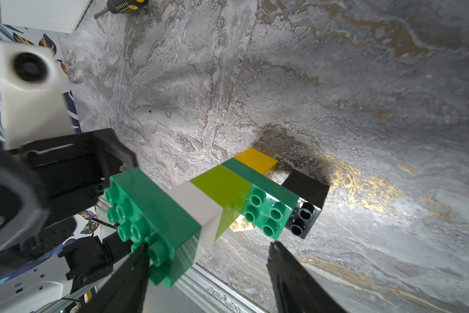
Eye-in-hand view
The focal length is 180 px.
- For alignment with the white lego brick at x=201, y=207, how should the TCP move sideways and vertically in the tool frame?
- Left 0.007 metres, then up 0.017 metres.
- How far forward must the end effector still travel before its fingertips draw even with the white lego brick at x=201, y=207?
- 0.014 metres.
